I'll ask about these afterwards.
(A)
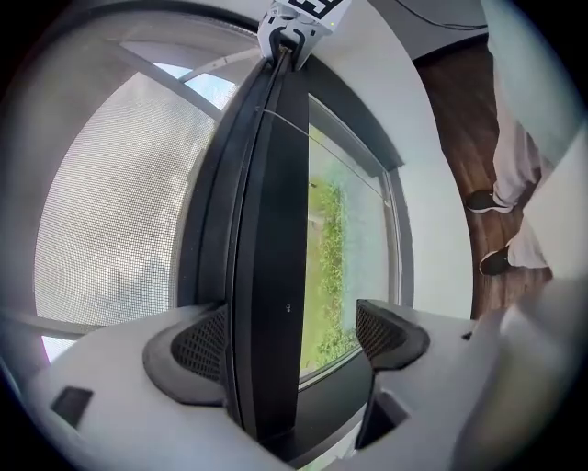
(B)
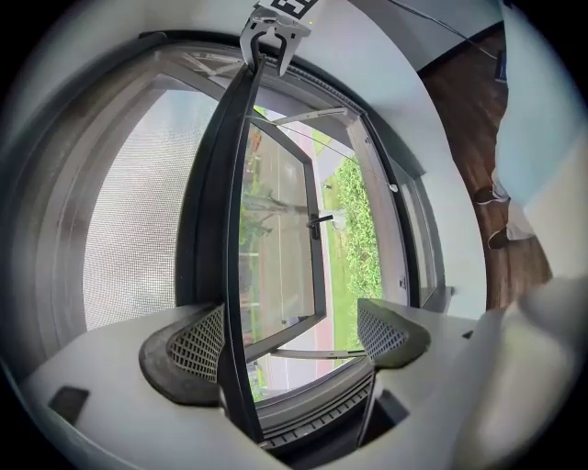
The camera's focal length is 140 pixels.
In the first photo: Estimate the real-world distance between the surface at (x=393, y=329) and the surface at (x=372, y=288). 55.6 centimeters
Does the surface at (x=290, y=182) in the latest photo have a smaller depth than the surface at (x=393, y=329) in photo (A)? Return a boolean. False
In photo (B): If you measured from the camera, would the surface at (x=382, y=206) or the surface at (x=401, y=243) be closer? The surface at (x=401, y=243)
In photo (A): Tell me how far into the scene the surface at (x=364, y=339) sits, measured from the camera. 6.8 centimeters
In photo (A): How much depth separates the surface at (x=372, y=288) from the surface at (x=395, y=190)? 23.9 centimeters
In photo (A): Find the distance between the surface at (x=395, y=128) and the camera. 44.7 centimeters
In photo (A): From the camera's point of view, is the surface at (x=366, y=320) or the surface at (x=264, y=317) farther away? The surface at (x=264, y=317)
